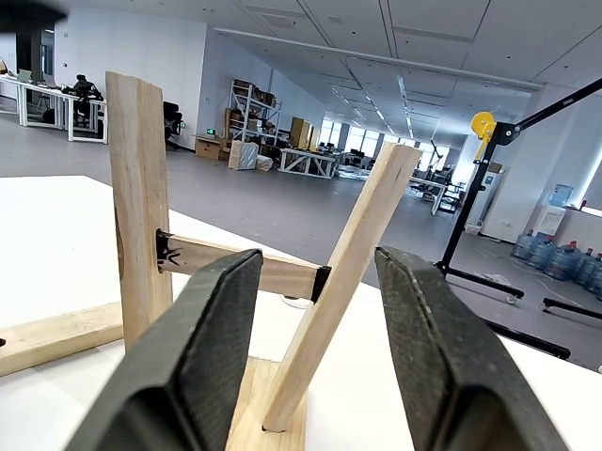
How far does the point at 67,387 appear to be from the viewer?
0.736 ft

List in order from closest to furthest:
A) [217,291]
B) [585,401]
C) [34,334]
[217,291] → [34,334] → [585,401]

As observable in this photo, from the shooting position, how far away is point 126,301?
0.180 m

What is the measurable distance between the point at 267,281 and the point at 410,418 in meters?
0.140

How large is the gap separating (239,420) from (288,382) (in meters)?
0.049

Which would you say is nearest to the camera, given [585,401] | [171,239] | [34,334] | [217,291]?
[217,291]

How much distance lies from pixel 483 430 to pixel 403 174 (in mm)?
145

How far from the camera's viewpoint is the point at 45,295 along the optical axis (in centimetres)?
31.5

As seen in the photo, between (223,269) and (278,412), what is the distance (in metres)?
0.166

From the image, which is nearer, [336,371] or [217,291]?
[217,291]

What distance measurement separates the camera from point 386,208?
178mm

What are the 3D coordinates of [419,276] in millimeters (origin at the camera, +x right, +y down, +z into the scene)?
(27, 9, 73)

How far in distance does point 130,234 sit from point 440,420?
18.1 centimetres

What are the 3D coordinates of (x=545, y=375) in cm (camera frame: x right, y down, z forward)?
(31.3, 18.4, 38.3)

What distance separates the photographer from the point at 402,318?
0.246 feet

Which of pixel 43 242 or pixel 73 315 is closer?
pixel 73 315

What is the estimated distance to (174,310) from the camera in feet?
0.209

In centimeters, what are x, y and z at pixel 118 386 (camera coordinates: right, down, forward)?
(-3.4, 2.6, 5.0)

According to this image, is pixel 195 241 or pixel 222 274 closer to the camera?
pixel 222 274

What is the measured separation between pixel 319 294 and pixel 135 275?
0.117m

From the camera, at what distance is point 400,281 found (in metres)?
0.077

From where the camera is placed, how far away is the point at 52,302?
12.11 inches

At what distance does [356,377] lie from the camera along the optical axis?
306mm
